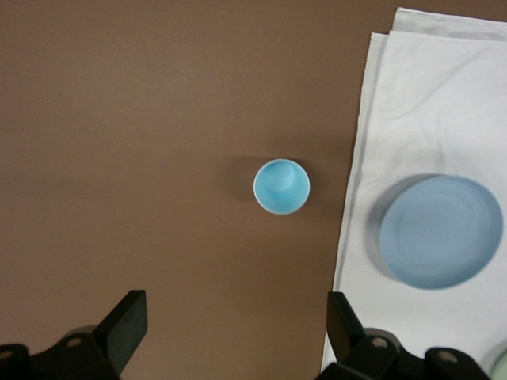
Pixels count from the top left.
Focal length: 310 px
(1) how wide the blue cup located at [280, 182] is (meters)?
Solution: 0.083 m.
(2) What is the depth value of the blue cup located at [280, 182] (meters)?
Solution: 0.482 m.
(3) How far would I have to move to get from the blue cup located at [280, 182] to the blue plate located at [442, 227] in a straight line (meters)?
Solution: 0.282 m.
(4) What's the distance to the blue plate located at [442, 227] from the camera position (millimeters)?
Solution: 507 mm.
